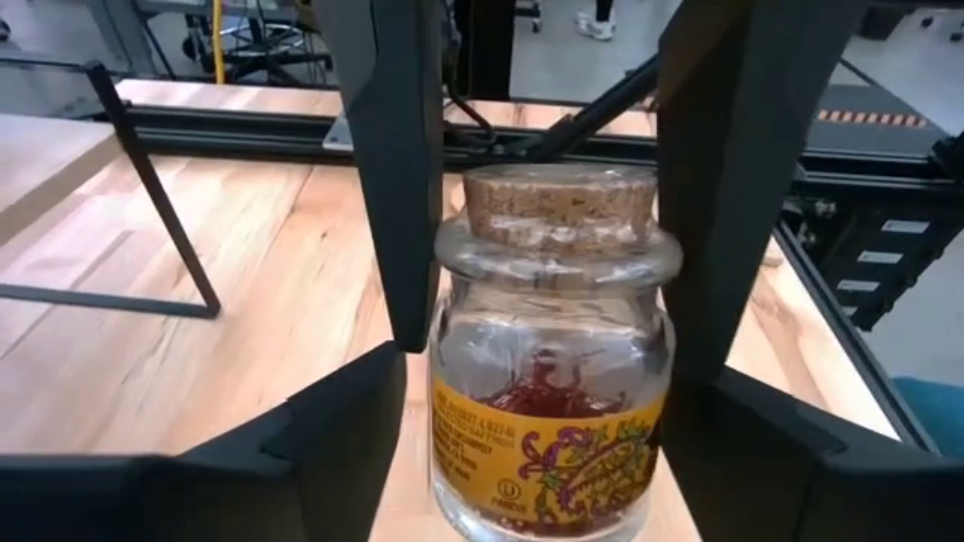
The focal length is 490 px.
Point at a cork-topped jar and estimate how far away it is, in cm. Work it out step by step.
Position in the image: (550, 348)
Edge pixels: (429, 346), (670, 360)
Span in the image = √((670 - 429)² + (360 - 346)²) = 241 px
True span ≈ 3.6 cm
Distance = focal length × true span / span in the image = 490 × 3.6 / 241 = 7.3 cm
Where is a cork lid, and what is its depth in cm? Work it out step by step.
Position in the image: (553, 231)
Edge pixels: (442, 227), (657, 227)
Span in the image = 657 - 442 = 215 px
True span ≈ 3.2 cm
Distance = focal length × true span / span in the image = 490 × 3.2 / 215 = 7.3 cm
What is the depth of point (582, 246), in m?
0.066
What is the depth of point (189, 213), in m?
0.439
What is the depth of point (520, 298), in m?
0.068
